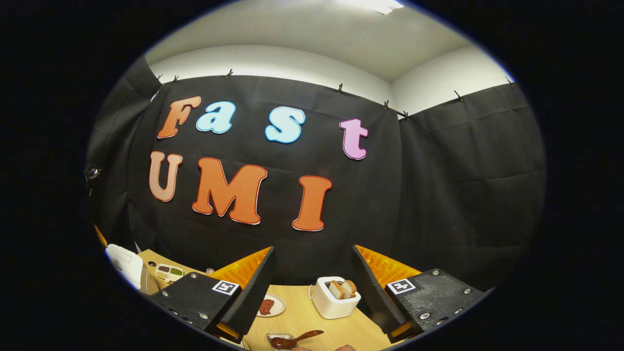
In three-dimensional space, how far apart are pixel (x=348, y=83) and pixel (x=309, y=218)?
A. 158.3 cm
B. 107.5 cm
C. 233.3 cm
C

How far is pixel (x=348, y=83) from me, looking through this camera?
A. 428.7 cm
B. 289.7 cm
C. 634.4 cm
D. 195.7 cm
D

Compute the norm of the vector from pixel (x=236, y=195) to pixel (x=225, y=117).
A. 34.8 cm
B. 49.0 cm
C. 69.0 cm
B

How far is pixel (x=225, y=117) from where the picture was taken?
A. 40.3 cm
B. 70.2 cm
B

What's the range from the camera to pixel (x=216, y=97)?
A. 106.8 cm
B. 45.7 cm
C. 69.9 cm
D. 29.9 cm
C

So how far away from us is pixel (x=430, y=221) in this picture?
A. 33.7 cm
B. 64.8 cm
C. 9.1 cm
D. 17.5 cm
B

How far apart are pixel (x=431, y=180) and pixel (x=430, y=221) in real space, point to point?
A. 27.5 cm
B. 56.4 cm
A

